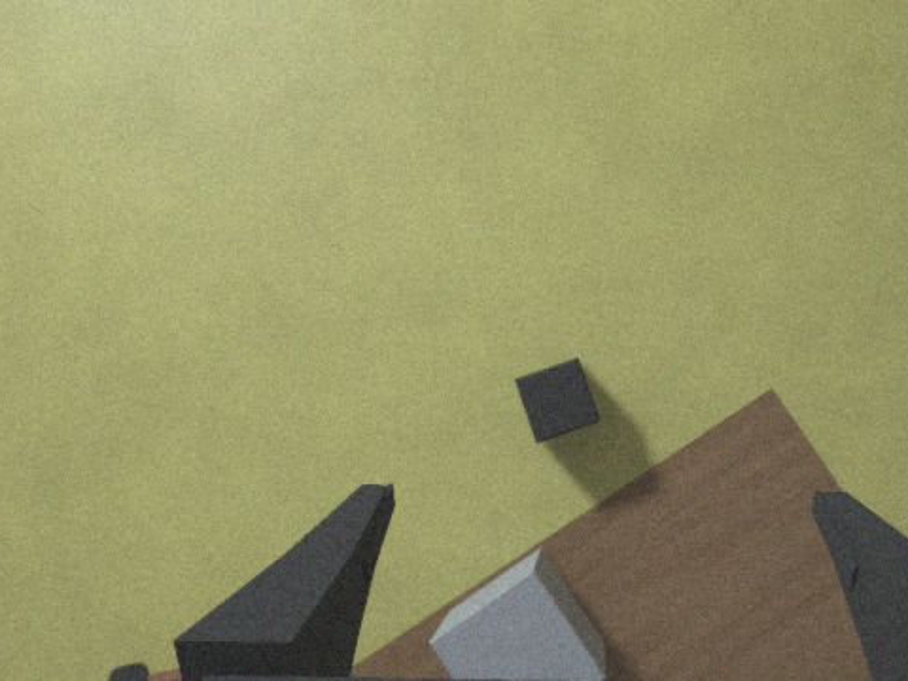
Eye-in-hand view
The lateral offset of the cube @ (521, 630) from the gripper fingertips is 27 mm to the left.
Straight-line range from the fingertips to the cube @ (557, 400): 251 mm.
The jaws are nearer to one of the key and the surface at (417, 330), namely the surface at (417, 330).
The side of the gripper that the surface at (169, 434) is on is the left.
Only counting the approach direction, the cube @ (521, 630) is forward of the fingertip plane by 155 mm.
